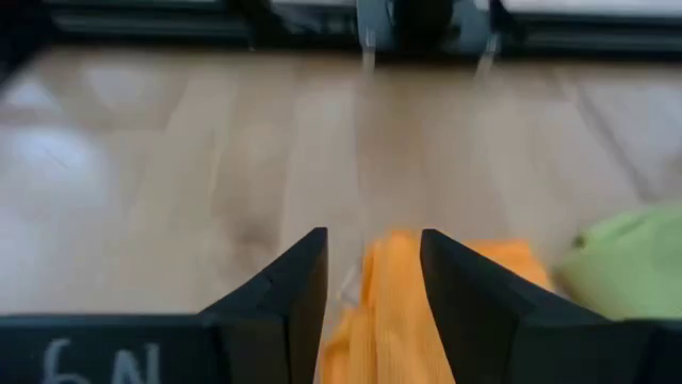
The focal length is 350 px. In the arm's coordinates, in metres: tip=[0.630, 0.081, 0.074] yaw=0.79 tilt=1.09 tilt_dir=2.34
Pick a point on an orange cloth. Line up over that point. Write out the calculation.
Orange cloth: pixel (382, 350)
Where the gripper would land: (361, 324)
Offset right in the image ≈ 0.008 m
Offset up in the image ≈ -0.012 m
Image right, in the arm's axes = (cos(yaw), sin(yaw)) = (cos(0.79), sin(0.79)) = (0.704, 0.710)
Image up, in the arm's axes = (-sin(yaw), cos(yaw)) = (-0.710, 0.704)
Move = offset right × image right + offset up × image up = 0.008 × (0.704, 0.710) + (-0.012) × (-0.710, 0.704) = (0.014, -0.003) m
Target = tip + move = (0.630, 0.081) + (0.014, -0.003) = (0.644, 0.078) m
Length of the move = √(0.014² + (-0.003)²) = 0.014 m
Lined up to begin with (within 0.02 m)? 0.014 < 0.02, so yes
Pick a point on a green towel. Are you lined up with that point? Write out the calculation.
Green towel: pixel (619, 273)
Where the gripper would land: (361, 324)
Offset right in the image ≈ 0.134 m
Offset up in the image ≈ 0.027 m
Image right, in the arm's axes = (cos(yaw), sin(yaw)) = (cos(0.79), sin(0.79)) = (0.704, 0.710)
Image up, in the arm's axes = (-sin(yaw), cos(yaw)) = (-0.710, 0.704)
Move = offset right × image right + offset up × image up = 0.134 × (0.704, 0.710) + 0.027 × (-0.710, 0.704) = (0.075, 0.114) m
Target = tip + move = (0.630, 0.081) + (0.075, 0.114) = (0.705, 0.195) m
Length of the move = √(0.075² + 0.114²) = 0.136 m
Lined up (within 0.02 m)? 0.136 ≥ 0.02, so no
